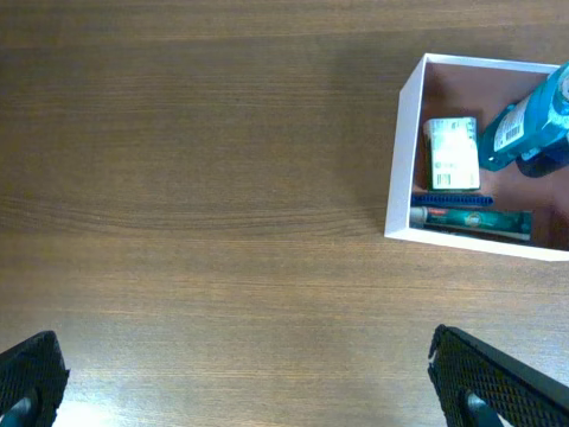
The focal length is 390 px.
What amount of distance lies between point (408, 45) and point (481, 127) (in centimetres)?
14.3

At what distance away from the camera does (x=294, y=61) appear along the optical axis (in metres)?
0.523

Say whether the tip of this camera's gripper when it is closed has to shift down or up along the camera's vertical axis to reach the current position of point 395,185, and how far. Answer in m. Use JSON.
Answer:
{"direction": "up", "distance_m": 0.067}

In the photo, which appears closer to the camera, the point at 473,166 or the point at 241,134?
the point at 473,166

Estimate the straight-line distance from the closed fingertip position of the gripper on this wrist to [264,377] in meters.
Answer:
0.401

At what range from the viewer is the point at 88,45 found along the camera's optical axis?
535 mm

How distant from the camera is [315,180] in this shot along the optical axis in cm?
49.7

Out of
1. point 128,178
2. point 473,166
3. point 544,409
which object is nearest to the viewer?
point 544,409

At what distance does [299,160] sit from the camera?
0.501 m

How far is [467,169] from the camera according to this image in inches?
18.32

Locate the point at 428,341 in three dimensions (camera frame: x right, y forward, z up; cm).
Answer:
(16.8, 46.5, -15.0)

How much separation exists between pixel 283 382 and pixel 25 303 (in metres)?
0.351

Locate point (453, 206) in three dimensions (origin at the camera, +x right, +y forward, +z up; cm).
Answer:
(20.3, 48.2, 0.8)

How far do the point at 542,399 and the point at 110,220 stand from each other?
509 millimetres

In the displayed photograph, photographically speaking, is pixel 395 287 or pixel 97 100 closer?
pixel 395 287

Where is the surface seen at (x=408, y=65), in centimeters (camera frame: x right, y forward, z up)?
(16.1, 51.8, 19.4)

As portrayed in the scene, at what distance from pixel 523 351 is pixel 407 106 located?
313mm

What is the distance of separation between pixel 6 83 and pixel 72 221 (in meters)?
0.238

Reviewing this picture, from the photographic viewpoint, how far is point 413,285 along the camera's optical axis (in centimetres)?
47.5

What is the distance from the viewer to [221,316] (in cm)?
47.3

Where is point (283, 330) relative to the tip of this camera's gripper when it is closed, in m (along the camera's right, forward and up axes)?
(0.007, 0.374, -0.108)

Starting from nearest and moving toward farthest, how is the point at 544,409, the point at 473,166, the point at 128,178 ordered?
the point at 544,409, the point at 473,166, the point at 128,178

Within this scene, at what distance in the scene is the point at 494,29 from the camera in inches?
20.59

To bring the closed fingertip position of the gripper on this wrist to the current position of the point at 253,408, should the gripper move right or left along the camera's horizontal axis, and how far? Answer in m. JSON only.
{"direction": "left", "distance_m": 0.030}

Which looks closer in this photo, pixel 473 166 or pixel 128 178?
pixel 473 166

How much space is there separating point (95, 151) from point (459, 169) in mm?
467

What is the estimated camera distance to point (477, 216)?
0.466 metres
